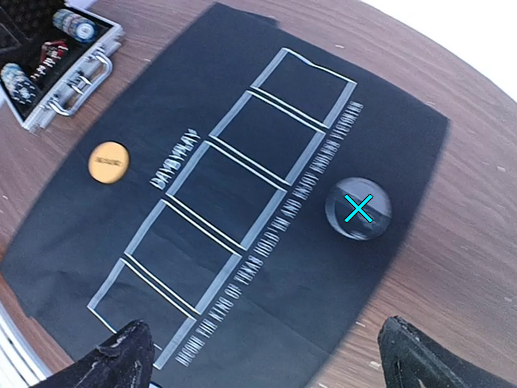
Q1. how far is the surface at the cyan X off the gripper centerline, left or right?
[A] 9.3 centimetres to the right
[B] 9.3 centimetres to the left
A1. A

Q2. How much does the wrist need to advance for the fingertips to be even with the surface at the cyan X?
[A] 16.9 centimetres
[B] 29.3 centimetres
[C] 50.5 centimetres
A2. A

